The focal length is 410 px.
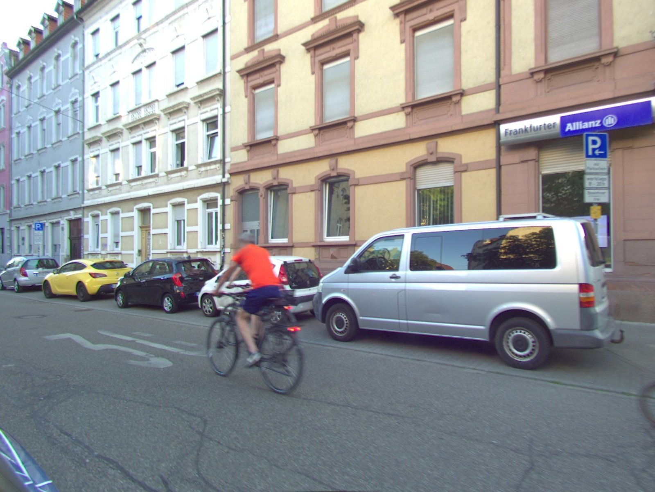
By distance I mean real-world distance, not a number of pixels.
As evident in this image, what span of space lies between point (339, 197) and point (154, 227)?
32.8 feet

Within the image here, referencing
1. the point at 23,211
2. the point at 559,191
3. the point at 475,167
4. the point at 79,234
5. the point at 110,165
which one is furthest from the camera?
the point at 23,211

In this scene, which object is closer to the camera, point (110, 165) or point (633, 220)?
point (633, 220)

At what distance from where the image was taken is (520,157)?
9.47m

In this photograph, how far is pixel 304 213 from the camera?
546 inches

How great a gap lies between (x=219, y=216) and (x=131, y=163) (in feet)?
26.0

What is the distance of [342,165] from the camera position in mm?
12891

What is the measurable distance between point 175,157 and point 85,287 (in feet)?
24.8

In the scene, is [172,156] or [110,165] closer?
[172,156]

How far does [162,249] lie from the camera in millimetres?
19273

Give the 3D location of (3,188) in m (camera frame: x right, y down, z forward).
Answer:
(-26.37, -4.54, 33.73)

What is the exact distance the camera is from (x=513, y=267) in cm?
536

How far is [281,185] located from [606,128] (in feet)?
33.5

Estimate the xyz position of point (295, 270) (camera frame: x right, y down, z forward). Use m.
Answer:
(-0.35, 0.27, 4.49)

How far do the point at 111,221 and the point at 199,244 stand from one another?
843cm

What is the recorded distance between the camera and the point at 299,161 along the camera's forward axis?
13875 millimetres

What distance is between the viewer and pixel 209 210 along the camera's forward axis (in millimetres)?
17483

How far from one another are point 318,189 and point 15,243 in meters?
30.6

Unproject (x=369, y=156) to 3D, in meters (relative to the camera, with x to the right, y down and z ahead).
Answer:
(1.28, -2.60, 12.27)

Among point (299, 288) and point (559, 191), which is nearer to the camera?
point (299, 288)

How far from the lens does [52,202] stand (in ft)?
90.6

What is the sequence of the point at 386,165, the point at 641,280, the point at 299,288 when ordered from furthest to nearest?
the point at 386,165, the point at 641,280, the point at 299,288

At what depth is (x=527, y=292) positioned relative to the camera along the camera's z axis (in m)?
5.21
